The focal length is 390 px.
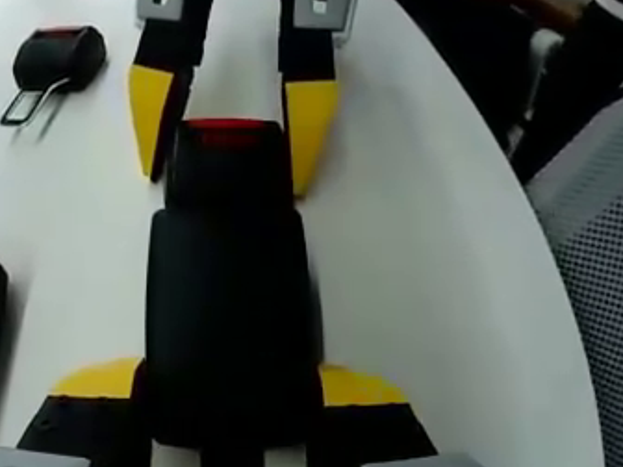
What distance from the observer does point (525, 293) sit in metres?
0.17

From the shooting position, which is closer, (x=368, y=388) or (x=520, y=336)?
(x=368, y=388)

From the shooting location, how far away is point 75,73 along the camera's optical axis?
0.18 meters

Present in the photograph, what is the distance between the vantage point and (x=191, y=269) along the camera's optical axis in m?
0.11

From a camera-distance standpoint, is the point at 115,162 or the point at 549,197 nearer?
the point at 115,162

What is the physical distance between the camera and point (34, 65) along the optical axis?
17.0cm

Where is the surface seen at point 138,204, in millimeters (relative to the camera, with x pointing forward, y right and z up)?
(158, -75, 12)

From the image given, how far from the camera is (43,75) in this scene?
173 mm

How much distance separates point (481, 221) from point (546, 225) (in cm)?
5.4

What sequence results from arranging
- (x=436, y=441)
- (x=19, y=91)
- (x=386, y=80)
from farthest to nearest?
(x=386, y=80), (x=19, y=91), (x=436, y=441)

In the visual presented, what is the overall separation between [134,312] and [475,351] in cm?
13.7

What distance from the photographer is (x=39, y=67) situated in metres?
0.17

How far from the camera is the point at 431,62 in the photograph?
272 millimetres

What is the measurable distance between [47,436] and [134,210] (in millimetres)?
112

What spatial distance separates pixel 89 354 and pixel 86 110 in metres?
0.14

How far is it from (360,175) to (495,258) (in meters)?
0.08

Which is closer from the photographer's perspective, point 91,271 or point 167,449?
point 167,449

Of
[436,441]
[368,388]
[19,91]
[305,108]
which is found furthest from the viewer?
[19,91]

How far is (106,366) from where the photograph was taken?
0.09m

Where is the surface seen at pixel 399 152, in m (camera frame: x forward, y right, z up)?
(0.206, 0.049, 0.042)

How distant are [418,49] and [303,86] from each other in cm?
17.7

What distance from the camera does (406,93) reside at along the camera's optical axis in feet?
0.78

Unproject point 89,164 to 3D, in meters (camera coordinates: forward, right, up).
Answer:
(0.164, -0.105, 0.032)
